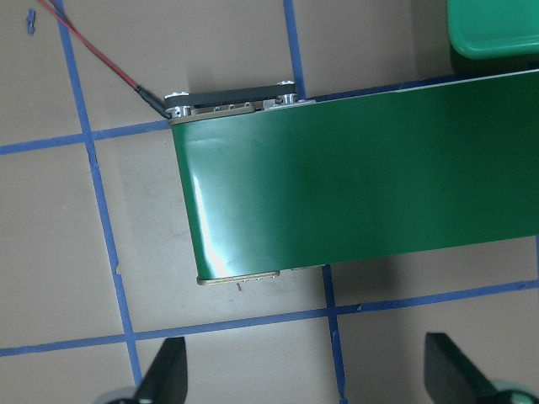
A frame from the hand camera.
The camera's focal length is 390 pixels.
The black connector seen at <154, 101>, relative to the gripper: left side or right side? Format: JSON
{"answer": "left"}
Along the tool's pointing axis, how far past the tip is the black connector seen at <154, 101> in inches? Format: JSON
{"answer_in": 10.8}
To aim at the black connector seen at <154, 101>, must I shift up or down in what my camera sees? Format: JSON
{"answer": "up"}
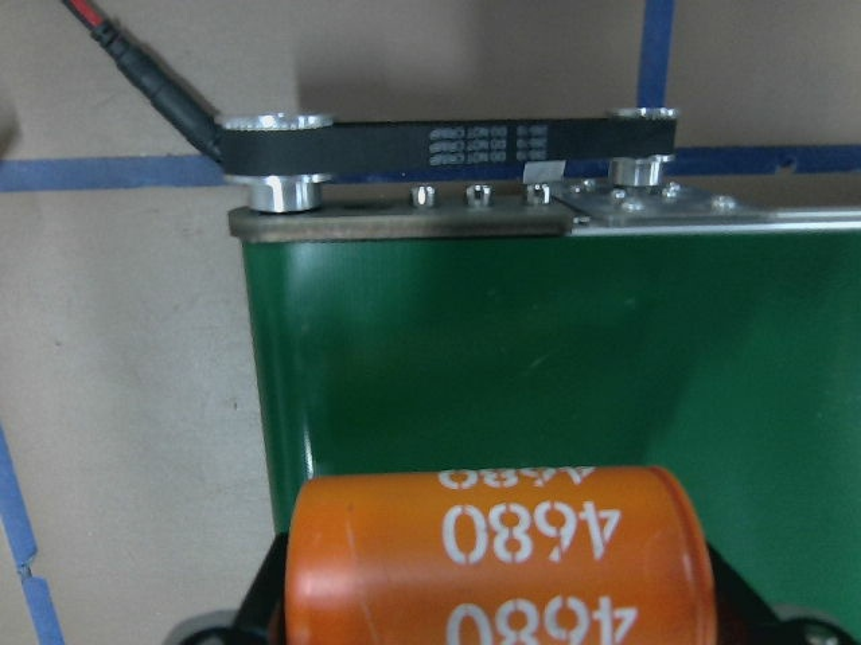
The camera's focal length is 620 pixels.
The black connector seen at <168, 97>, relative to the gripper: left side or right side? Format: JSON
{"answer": "left"}
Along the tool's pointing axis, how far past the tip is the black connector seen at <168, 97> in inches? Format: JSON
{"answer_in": 1.8}
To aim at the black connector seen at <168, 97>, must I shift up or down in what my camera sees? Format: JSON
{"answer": "up"}
